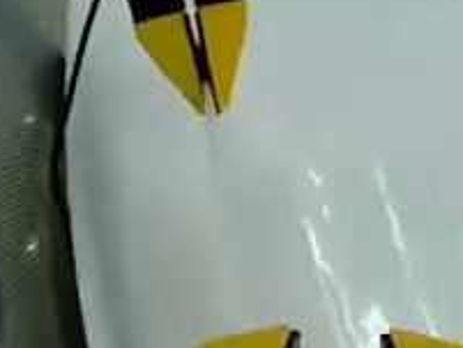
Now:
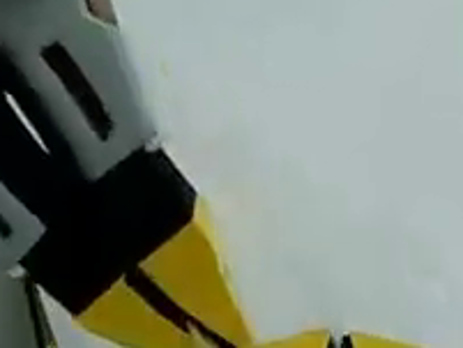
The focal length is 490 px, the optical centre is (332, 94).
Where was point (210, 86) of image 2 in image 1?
out of view
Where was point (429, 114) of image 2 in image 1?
out of view
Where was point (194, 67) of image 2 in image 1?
out of view
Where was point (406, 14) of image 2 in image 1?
out of view
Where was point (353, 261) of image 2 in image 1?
[379, 181]
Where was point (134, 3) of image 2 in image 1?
out of view
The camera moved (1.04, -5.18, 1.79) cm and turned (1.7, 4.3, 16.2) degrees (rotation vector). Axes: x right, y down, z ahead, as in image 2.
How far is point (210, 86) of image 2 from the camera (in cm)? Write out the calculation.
In image 1: out of view, so can't triangulate
Depth by eye ~ 46.4 cm
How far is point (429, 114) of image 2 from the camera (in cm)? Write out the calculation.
In image 1: out of view, so can't triangulate
Depth by eye ~ 46.2 cm
